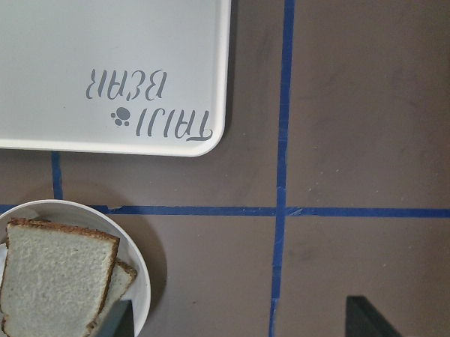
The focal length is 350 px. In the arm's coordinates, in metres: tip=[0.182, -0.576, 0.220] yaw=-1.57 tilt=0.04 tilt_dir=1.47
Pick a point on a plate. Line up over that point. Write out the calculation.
Plate: pixel (67, 213)
Going straight down, the gripper lands at: (230, 210)
Offset right in the image ~ -0.174 m
Offset up in the image ~ 0.003 m
Image right, in the arm's axes = (cos(yaw), sin(yaw)) = (cos(-1.57), sin(-1.57)) = (0.001, -1.000)
Image up, in the arm's axes = (-sin(yaw), cos(yaw)) = (1.000, 0.001)
Move = offset right * image right + offset up * image up = -0.174 * (0.001, -1.000) + 0.003 * (1.000, 0.001) = (0.003, 0.174) m
Target = tip + move = (0.182, -0.576) + (0.003, 0.174) = (0.185, -0.402) m
Distance to move = sqrt(0.003**2 + 0.174**2) = 0.174 m
Lined up to begin with (within 0.02 m)? 0.174 >= 0.02, so no
